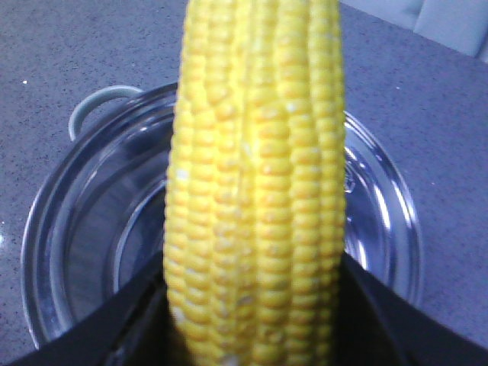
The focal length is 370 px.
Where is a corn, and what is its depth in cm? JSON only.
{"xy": [253, 248], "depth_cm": 8.0}
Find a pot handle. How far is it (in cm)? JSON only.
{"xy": [109, 93], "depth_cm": 30.3}
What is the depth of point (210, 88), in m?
0.084
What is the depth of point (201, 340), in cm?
8.2
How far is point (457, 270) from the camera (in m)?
0.342
